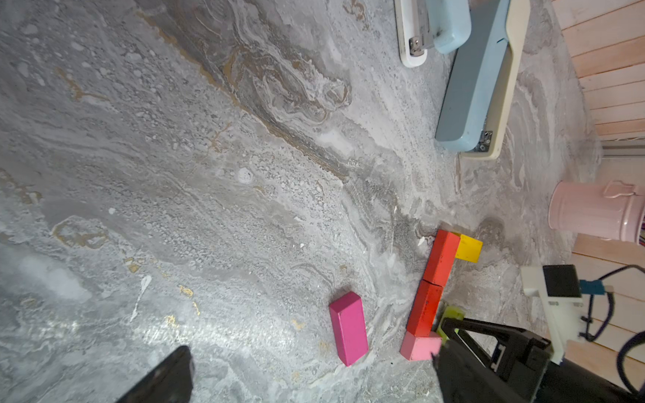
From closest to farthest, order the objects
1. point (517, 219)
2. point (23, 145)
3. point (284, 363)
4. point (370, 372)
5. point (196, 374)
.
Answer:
point (23, 145), point (196, 374), point (284, 363), point (370, 372), point (517, 219)

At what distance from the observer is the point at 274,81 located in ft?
0.568

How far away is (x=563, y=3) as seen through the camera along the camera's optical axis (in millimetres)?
380

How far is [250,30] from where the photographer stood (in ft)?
0.529

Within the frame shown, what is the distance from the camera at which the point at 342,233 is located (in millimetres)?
223

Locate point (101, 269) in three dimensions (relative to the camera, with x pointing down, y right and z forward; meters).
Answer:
(0.036, -0.123, 0.134)

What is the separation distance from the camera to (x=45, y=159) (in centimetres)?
11.8

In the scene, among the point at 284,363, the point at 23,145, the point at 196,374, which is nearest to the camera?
the point at 23,145

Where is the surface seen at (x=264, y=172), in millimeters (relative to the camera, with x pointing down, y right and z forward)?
(-19, -42, 177)

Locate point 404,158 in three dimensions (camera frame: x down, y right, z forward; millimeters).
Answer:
(-40, 81, 253)

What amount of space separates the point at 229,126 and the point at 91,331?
0.136 metres

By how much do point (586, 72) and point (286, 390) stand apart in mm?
674

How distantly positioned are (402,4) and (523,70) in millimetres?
253

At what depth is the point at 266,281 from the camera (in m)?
0.189

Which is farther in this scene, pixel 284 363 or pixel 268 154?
pixel 284 363

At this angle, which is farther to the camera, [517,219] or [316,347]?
[517,219]

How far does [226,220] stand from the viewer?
0.167 meters

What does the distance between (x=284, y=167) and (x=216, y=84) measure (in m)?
0.064

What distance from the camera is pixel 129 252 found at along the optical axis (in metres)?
0.140

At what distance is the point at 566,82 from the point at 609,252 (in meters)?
0.433

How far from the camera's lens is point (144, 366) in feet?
0.496

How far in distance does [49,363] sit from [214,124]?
0.152 meters

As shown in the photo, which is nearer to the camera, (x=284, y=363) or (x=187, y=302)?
(x=187, y=302)
